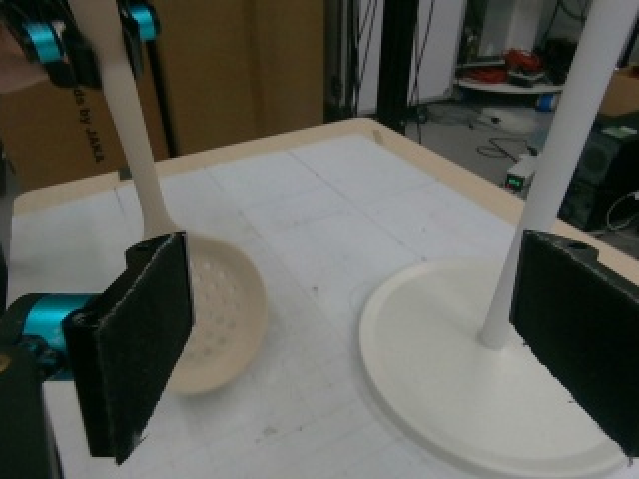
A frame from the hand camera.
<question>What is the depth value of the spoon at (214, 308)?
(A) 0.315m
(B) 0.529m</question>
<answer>(A)</answer>
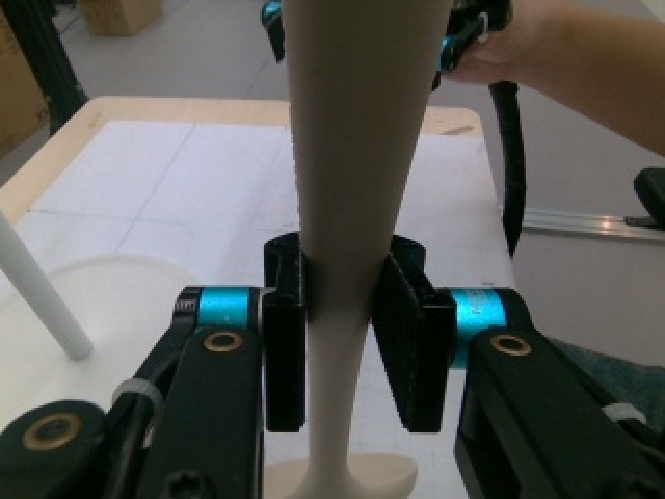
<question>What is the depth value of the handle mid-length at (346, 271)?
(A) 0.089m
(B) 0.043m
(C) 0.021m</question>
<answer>(A)</answer>
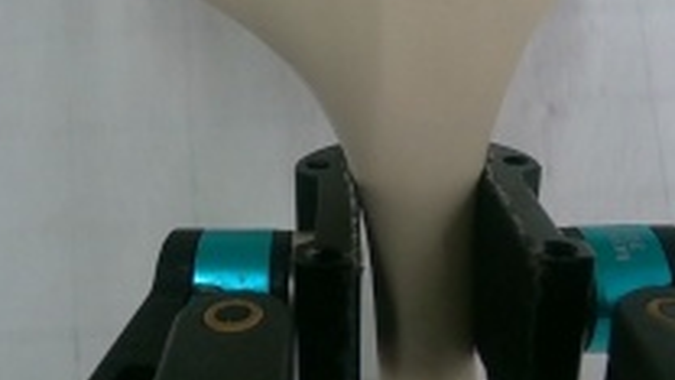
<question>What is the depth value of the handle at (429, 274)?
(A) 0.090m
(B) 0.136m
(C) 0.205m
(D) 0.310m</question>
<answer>(A)</answer>
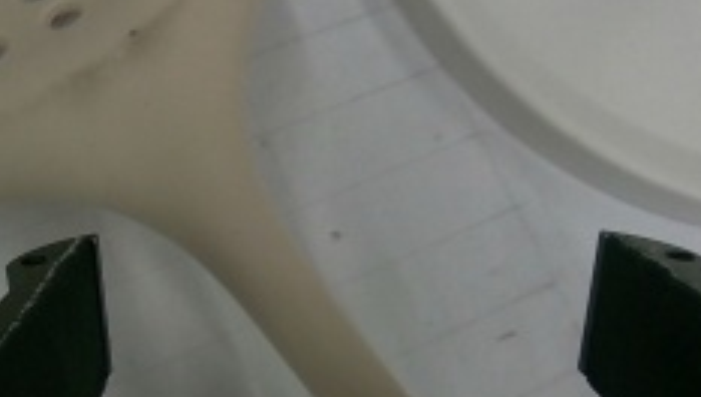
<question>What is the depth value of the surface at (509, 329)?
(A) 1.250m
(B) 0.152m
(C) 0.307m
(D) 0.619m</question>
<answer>(B)</answer>
